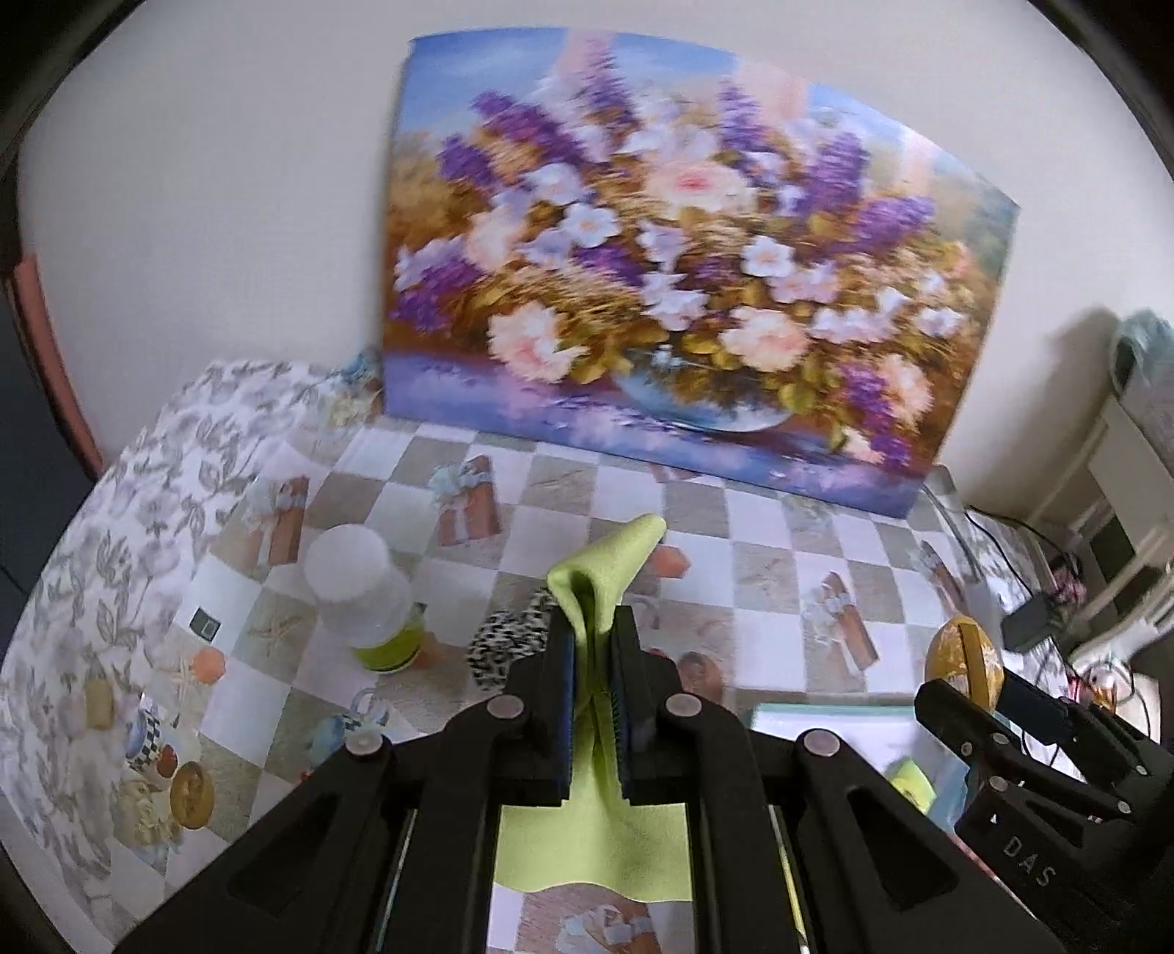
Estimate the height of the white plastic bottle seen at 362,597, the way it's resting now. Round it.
roughly 10 cm
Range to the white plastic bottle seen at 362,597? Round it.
roughly 20 cm
